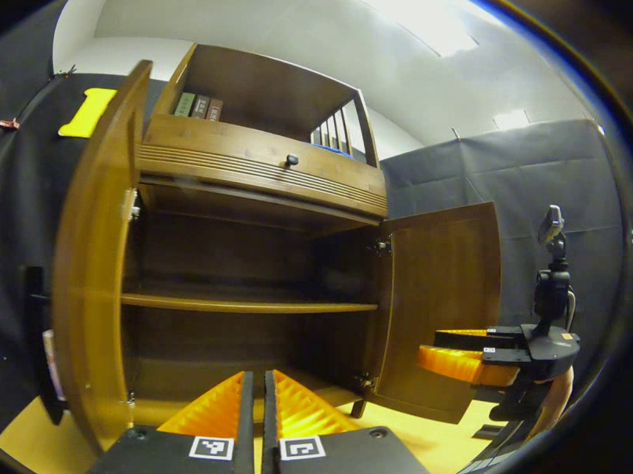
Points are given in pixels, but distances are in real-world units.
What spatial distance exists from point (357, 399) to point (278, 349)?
376mm

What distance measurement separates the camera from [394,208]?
57.28 inches

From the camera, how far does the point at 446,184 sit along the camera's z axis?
4.123 ft

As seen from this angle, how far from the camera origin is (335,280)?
75.2 cm

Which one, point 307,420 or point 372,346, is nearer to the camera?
point 307,420

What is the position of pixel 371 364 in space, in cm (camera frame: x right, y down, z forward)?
(15.9, 35.9, 55.6)

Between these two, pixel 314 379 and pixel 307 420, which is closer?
pixel 307 420

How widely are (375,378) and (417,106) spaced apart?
100.75 inches

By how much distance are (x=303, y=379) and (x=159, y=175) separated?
28.82 inches

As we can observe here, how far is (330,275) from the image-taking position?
77.7cm

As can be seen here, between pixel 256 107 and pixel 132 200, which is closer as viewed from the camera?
pixel 132 200

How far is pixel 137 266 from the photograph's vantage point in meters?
0.490

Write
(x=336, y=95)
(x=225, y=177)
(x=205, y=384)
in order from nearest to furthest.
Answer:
(x=225, y=177) < (x=205, y=384) < (x=336, y=95)

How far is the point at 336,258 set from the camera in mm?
767

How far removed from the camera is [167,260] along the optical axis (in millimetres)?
636

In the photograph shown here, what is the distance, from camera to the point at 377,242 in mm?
619

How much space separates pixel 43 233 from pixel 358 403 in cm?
114.0

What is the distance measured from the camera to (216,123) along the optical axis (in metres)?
0.432

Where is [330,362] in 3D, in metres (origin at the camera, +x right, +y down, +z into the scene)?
(0.064, 0.436, 0.692)

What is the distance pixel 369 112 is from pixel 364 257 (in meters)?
2.024

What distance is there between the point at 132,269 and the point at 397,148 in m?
2.338

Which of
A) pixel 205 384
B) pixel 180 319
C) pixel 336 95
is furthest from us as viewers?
pixel 336 95

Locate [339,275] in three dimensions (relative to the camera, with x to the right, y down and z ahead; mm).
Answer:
(70, 128, 740)
